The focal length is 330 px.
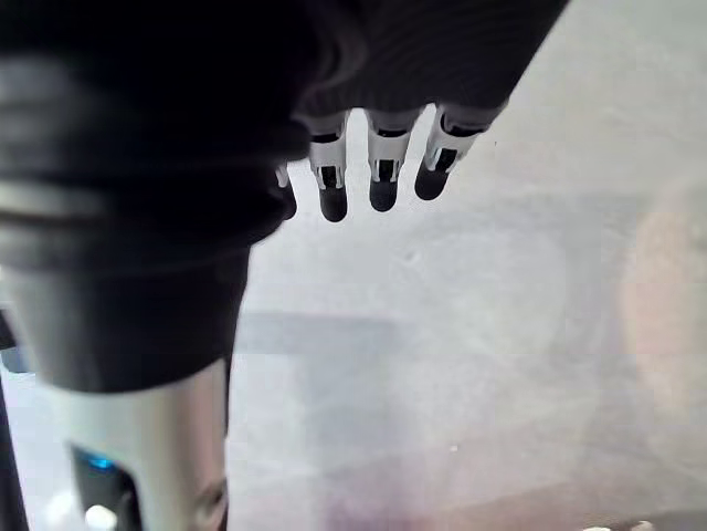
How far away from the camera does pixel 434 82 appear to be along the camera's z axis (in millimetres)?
74

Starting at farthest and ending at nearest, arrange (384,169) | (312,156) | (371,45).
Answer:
(384,169) → (312,156) → (371,45)

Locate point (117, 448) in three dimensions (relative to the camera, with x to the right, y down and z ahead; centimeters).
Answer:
(-4.3, 3.2, 6.2)

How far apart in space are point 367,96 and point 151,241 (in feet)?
0.179

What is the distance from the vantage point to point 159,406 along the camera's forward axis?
2.43 inches

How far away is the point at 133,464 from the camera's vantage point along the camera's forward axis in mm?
65

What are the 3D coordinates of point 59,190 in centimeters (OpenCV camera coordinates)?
(-3.6, -1.1, 4.2)

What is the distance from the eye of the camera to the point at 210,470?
3.05 inches

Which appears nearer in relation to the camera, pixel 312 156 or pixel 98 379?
pixel 98 379

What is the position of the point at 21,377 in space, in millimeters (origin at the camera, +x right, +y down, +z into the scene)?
(-233, 72, 238)

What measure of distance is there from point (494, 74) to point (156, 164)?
73 mm

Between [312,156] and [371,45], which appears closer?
[371,45]

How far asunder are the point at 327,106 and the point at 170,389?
0.216 ft

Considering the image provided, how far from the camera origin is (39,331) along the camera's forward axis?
48 millimetres

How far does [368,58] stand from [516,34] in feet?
0.101

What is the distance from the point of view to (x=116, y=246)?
45mm

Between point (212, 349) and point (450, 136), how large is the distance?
0.110m

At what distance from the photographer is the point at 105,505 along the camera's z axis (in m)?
0.067

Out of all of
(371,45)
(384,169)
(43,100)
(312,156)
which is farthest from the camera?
(384,169)

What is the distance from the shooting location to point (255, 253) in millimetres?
241

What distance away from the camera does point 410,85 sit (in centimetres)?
7.3

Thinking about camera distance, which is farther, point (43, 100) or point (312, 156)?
point (312, 156)
